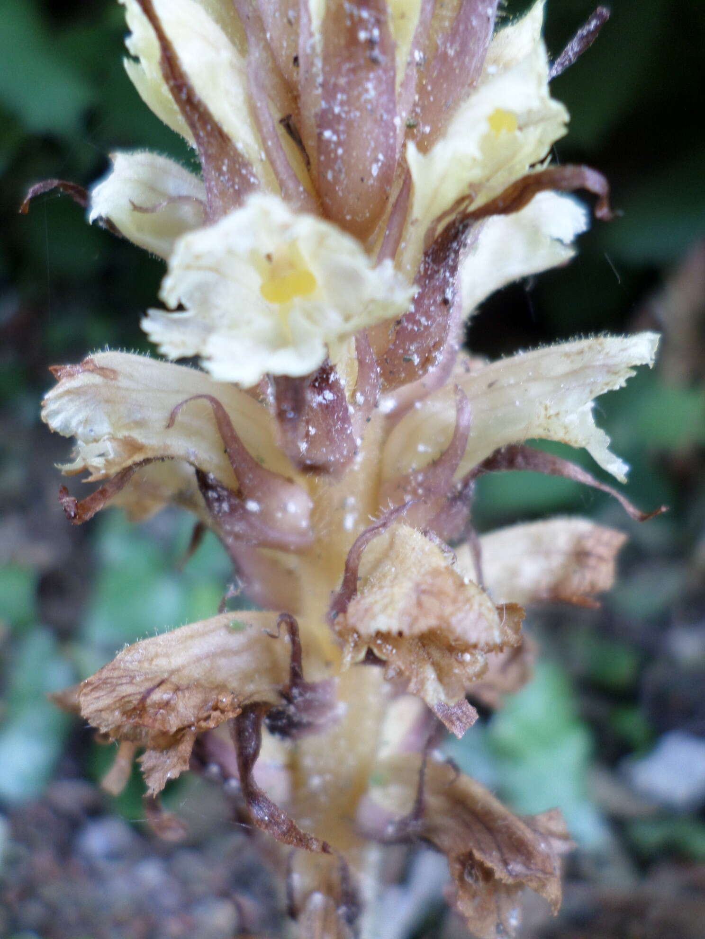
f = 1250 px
Prompt: Could you check which is nearer to the camera, the spot at (288, 66) or the green leaf in background at (546, 753)? Reply in plain English.
Response: It looks like the spot at (288, 66) is nearer.

Prompt: What's the camera depth reading for the spot at (264, 212)? Reply in plain English.
Response: 6.8cm, roughly.

Prompt: Could you work out the distance between the green leaf in background at (546, 753) and the spot at (264, 212)? Reply in plain English.
Response: About 9.4cm, straight-line.

Prompt: Looking at this photo, what's the depth of the spot at (231, 662)? Reply in plain English.
Response: The depth is 8.4cm.

Prompt: depth from camera for the spot at (408, 252)
Reply in plain English.
Response: Close to 7.7cm.

